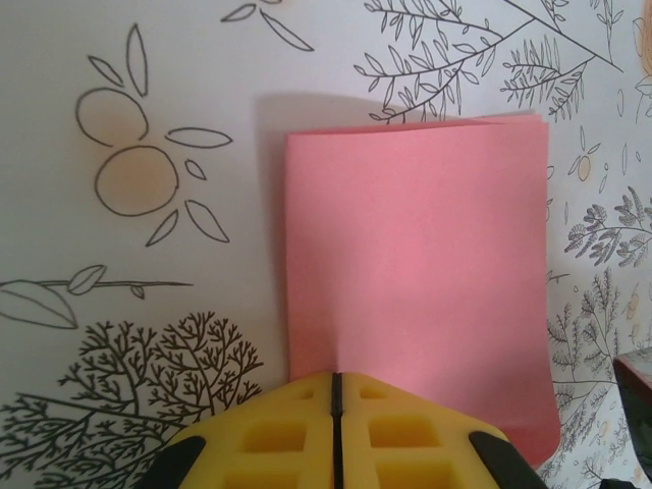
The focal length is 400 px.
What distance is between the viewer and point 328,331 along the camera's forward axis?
8.8cm

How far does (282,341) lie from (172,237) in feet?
0.107

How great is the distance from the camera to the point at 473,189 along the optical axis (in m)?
0.104

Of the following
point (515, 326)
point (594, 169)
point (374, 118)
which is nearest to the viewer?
point (374, 118)

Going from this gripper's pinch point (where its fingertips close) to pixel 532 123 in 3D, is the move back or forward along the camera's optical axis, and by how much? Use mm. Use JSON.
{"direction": "forward", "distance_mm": 22}

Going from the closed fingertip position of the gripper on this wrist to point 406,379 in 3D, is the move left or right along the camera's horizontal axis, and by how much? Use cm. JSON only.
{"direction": "right", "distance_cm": 1.8}

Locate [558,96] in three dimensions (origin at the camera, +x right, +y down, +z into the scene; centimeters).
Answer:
(7.5, -4.9, 12.9)

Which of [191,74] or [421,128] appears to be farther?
[421,128]

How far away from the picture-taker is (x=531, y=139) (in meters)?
0.114

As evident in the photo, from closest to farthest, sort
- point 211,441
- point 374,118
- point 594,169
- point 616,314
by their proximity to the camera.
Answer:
point 211,441
point 374,118
point 594,169
point 616,314

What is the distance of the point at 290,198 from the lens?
0.261 ft

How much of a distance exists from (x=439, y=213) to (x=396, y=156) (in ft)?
0.065

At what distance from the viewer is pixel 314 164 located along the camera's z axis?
8.0 cm

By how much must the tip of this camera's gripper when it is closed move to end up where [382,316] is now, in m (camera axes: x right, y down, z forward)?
(0.011, -0.017, 0.001)

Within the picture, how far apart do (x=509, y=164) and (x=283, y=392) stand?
0.085 m

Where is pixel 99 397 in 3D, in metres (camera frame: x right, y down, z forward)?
(-0.039, 0.026, 0.067)

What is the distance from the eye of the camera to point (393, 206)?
0.299ft

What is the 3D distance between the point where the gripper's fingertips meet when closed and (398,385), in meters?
0.019

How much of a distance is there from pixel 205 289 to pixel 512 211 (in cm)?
8.8

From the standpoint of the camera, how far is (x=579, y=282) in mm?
161

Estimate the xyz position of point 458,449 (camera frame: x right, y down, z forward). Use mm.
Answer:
(19, 30, 58)

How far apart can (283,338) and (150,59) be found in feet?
0.190

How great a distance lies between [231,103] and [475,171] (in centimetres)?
6.5

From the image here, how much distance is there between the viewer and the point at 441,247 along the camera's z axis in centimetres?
10.2

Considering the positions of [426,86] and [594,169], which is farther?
[594,169]

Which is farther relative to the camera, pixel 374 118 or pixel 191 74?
pixel 374 118

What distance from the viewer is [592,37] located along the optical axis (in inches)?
5.29
